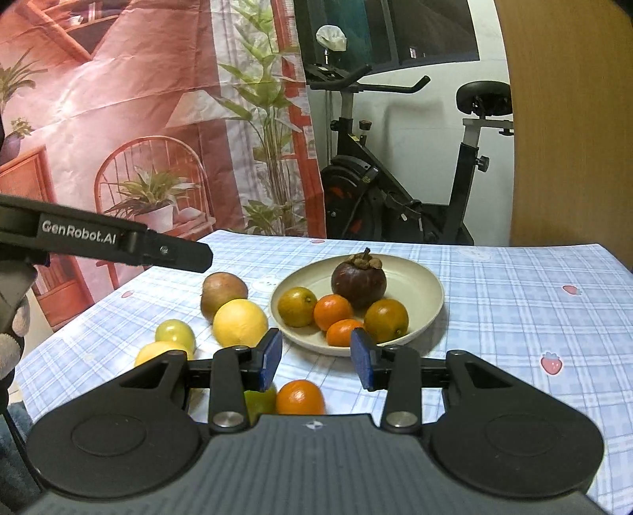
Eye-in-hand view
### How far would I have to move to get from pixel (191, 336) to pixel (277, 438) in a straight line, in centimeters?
It's about 26.8cm.

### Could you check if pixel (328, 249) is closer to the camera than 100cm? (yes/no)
Yes

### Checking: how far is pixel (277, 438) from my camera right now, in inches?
It's roughly 2.0in from the lens.

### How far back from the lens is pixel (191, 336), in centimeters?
I'd say 28.6cm.

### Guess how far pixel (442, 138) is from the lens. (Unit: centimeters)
112.3cm or so.

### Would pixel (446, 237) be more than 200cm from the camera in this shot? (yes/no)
No

